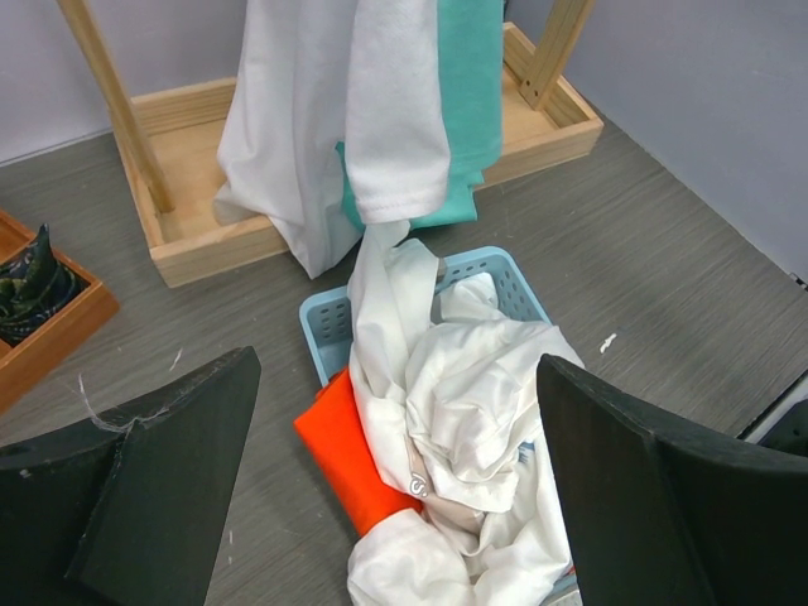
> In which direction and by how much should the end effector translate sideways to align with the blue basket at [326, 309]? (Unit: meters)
From here, 0.068 m left.
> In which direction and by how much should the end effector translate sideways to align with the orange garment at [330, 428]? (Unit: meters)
From here, 0.051 m left.
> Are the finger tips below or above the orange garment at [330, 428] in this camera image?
The finger tips appear above the orange garment at [330, 428] in the camera image.
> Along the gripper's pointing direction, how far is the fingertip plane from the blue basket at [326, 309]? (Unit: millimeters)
195 mm forward.
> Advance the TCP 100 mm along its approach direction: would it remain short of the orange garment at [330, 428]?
no
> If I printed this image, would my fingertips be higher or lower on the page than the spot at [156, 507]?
The fingertips are higher in the image.
